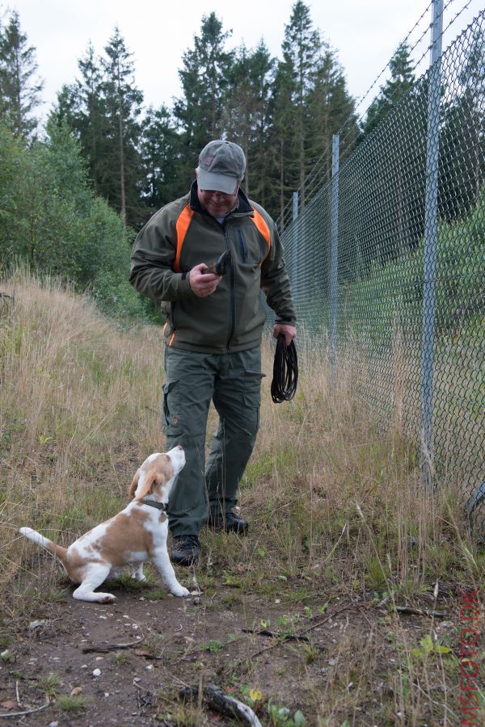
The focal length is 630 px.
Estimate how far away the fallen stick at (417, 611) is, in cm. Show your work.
Edges: (396, 609), (444, 615)
True span ≈ 23.2 cm
Span in pixels = √((444 − 396)² + (615 − 609)²) = 48 px
Depth = focal length × true span / span in pixels = 630 × 23.2 / 48 = 304.5 cm
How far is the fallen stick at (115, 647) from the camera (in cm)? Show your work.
Edges: (81, 651), (139, 644)
True span ≈ 24.7 cm
Span in pixels = √((139 − 81)² + (651 − 644)²) = 58 px
Depth = focal length × true span / span in pixels = 630 × 24.7 / 58 = 268.3 cm
